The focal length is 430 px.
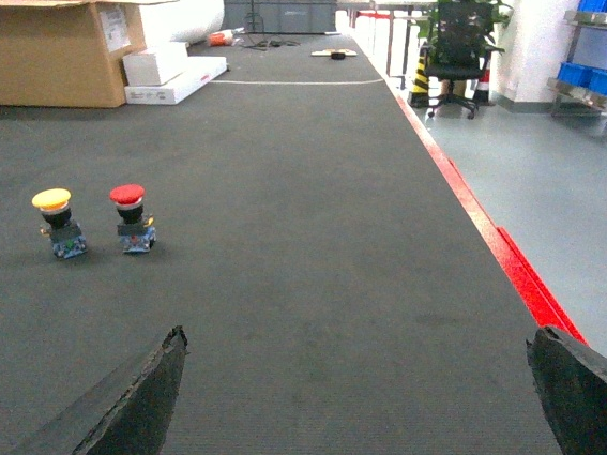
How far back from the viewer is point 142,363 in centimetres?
8.4

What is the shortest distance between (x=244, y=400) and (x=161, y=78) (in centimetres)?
104.1

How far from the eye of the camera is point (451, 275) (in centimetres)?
48.6

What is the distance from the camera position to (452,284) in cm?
47.3

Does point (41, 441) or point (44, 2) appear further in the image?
point (44, 2)

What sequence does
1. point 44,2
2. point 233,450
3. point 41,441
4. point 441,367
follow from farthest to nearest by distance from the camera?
point 44,2 > point 441,367 > point 233,450 > point 41,441

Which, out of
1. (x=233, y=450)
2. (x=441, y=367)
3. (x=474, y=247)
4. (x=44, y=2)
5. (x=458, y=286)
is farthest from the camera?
(x=44, y=2)

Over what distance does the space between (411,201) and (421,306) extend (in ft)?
0.855

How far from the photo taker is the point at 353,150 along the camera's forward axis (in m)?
0.870

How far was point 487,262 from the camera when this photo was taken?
1.679 feet

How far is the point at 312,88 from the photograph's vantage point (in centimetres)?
136.1

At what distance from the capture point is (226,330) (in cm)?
40.8

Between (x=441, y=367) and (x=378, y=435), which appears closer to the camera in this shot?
(x=378, y=435)

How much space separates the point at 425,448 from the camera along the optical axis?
0.302 meters

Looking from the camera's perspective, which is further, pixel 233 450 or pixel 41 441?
pixel 233 450

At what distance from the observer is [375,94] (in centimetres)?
128.1

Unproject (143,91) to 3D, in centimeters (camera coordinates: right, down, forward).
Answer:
(-42.5, -36.1, 116.6)

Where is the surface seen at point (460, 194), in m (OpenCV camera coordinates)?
(0.253, -0.053, 0.689)

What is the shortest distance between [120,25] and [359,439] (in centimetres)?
119.6

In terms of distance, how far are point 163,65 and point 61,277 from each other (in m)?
0.859

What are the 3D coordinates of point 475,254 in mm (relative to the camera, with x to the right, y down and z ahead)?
(213, 34, 527)

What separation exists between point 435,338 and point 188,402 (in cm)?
22.4

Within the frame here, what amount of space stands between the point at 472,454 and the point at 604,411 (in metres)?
0.265
